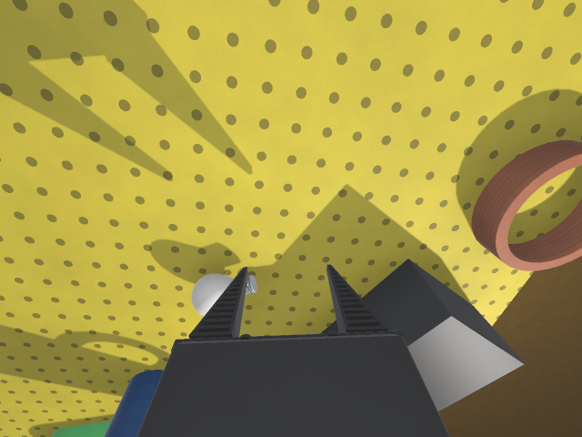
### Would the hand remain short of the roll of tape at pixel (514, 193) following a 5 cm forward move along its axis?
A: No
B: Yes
A

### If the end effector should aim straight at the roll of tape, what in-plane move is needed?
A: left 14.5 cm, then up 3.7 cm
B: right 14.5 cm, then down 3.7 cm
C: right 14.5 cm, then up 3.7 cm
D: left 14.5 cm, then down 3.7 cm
C

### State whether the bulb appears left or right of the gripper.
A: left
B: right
A

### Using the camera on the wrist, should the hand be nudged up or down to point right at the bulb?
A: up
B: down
B

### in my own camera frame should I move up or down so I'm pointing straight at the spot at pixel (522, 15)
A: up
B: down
A

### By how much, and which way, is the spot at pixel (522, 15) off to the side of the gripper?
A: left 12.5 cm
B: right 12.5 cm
B

